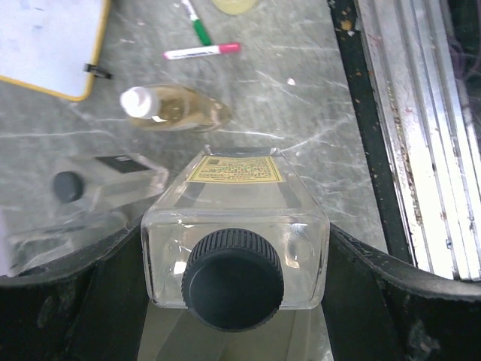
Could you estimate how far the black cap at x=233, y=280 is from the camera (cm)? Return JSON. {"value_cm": 9.5}
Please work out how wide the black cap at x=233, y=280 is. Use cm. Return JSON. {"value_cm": 3.3}
